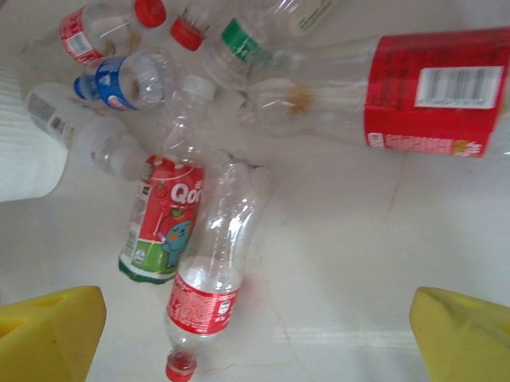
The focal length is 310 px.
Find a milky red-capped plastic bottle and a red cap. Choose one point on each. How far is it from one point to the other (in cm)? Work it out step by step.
Milky red-capped plastic bottle: at (237, 186), depth ~ 25.6 cm
Red cap: at (185, 33), depth ~ 29.0 cm
Difference in the image plane ~ 15.2 cm
Depth difference = 29.0 - 25.6 = 3.4 cm
Total distance = sqrt(difference in the image plane**2 + depth difference**2) = sqrt(15.2**2 + 3.4**2) = 15.6 cm
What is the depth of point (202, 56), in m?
0.329
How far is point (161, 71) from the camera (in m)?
0.310
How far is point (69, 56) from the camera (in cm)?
37.8
